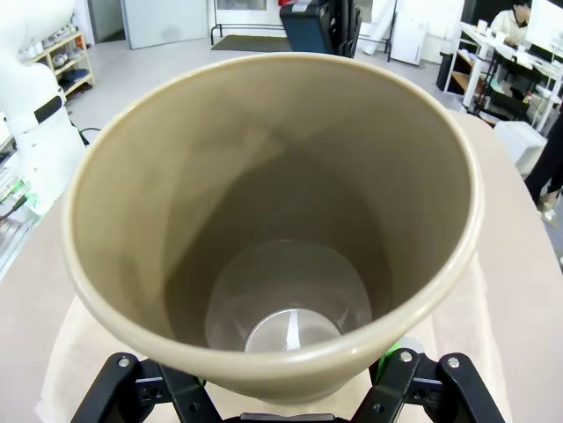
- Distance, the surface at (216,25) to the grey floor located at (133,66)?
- 3.7 feet
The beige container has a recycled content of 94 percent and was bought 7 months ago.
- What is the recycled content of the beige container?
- The beige container has a recycled content of 94 percent.
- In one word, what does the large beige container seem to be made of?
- Plastic
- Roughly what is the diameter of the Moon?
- About 3,474 kilometres
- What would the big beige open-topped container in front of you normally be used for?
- It would normally be used for collecting rubbish or holding things.
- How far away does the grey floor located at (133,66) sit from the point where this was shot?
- 9.4 feet
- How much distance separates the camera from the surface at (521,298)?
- 0.8 feet
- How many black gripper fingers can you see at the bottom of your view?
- Two fingers
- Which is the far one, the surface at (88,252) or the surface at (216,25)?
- the surface at (216,25)
